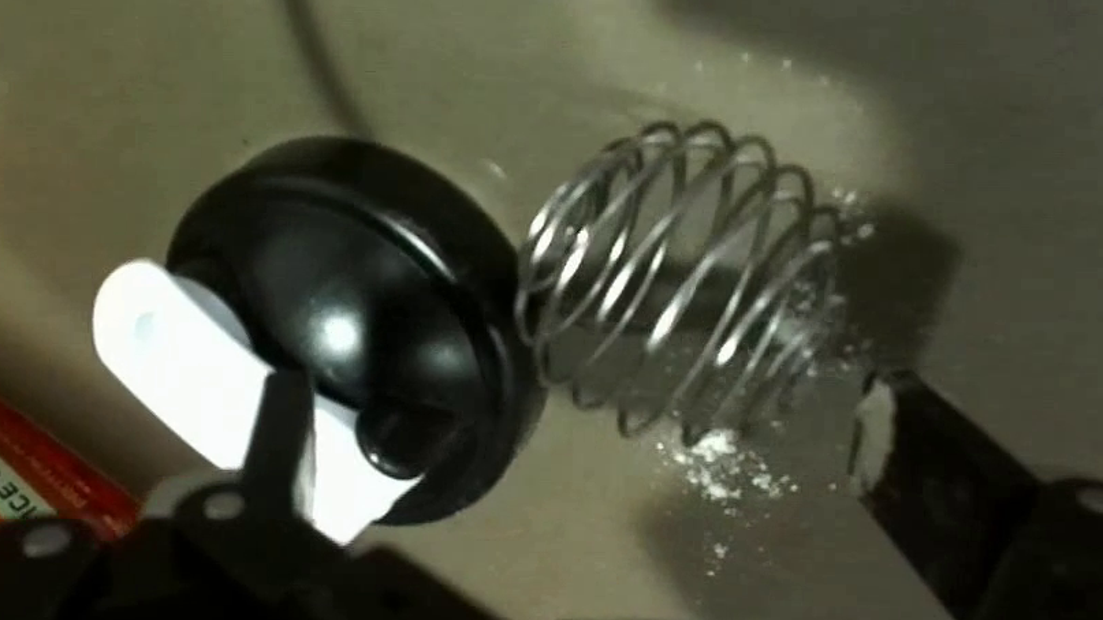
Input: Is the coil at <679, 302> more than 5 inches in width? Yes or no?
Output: no
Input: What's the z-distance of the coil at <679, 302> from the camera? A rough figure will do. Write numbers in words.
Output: eight inches
